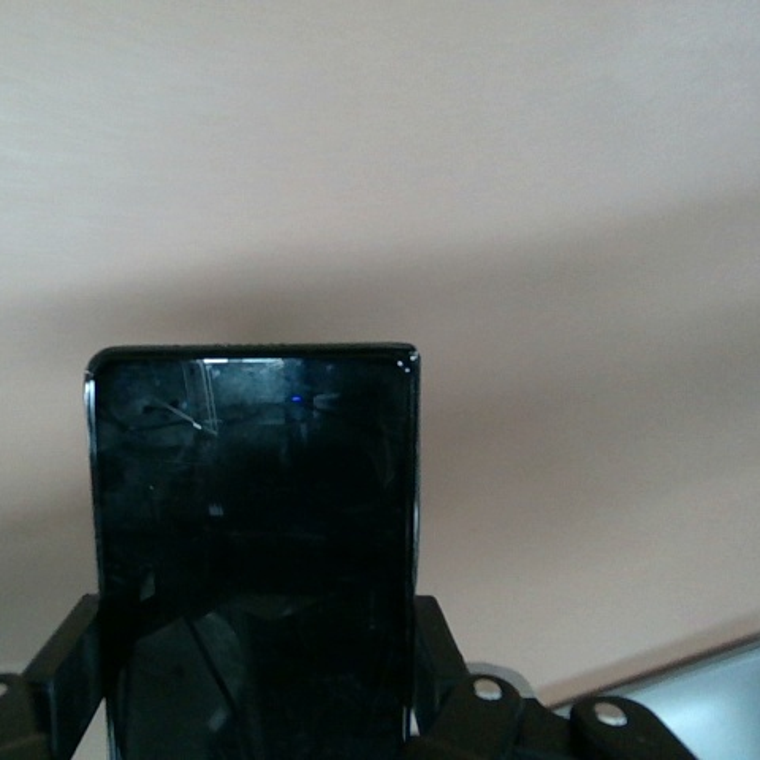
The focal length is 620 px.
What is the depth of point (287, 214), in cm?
25.5
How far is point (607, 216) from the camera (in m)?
0.29
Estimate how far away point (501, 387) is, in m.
0.30
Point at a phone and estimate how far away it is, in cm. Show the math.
Location: (254, 467)
Edges: (98, 551), (415, 551)
Span in pixels = 415 − 98 = 317 px
True span ≈ 6.6 cm
Distance = focal length × true span / span in pixels = 620 × 6.6 / 317 = 12.9 cm
